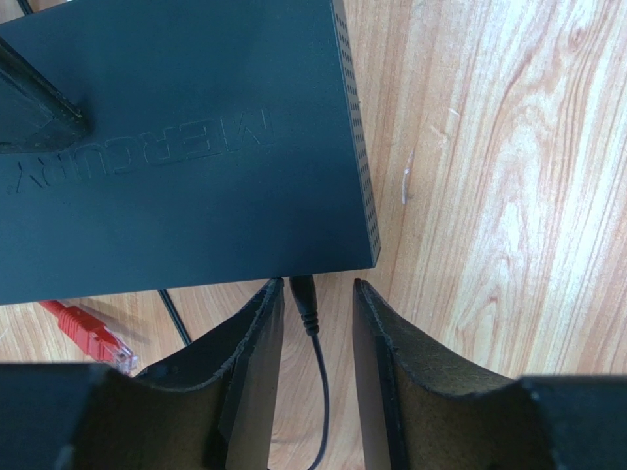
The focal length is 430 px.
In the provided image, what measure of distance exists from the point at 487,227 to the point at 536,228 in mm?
16

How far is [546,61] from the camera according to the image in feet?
0.424

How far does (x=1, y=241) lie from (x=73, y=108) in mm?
68

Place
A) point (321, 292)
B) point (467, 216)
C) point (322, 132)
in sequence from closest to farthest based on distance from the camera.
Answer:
point (322, 132)
point (467, 216)
point (321, 292)

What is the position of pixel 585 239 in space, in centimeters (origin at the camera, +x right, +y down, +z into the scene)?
(9.1, 0.2, 13.9)

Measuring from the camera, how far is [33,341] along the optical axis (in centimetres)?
21.6

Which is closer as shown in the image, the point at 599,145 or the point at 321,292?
the point at 599,145

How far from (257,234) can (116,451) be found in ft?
0.357

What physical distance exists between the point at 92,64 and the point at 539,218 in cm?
15.6

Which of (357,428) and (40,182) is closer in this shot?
(40,182)

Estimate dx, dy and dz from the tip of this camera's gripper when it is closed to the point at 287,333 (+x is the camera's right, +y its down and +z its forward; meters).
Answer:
(-0.012, 0.021, 0.028)

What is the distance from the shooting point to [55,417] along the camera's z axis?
3.1cm

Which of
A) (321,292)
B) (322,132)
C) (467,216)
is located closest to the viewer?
(322,132)

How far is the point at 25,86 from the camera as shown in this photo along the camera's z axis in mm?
119

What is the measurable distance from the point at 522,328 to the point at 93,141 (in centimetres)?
16.5

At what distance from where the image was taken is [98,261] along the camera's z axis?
0.158 meters

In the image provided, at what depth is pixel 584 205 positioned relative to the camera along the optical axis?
0.137 meters

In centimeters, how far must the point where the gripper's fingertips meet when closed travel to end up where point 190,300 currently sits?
6.7

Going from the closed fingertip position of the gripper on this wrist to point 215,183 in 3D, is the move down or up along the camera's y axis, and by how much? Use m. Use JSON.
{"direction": "up", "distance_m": 0.037}

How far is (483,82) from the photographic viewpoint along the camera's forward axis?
135 mm

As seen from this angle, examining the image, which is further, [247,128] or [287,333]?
[287,333]

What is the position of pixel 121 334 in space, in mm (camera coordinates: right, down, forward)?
(-91, 47, 200)

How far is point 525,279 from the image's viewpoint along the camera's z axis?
0.147 m

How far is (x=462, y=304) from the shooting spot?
0.155m

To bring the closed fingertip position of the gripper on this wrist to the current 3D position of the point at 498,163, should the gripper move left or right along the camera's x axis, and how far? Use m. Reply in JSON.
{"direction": "right", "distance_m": 0.060}

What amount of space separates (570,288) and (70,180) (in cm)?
18.0

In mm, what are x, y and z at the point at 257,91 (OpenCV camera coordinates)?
(-17, -43, 128)
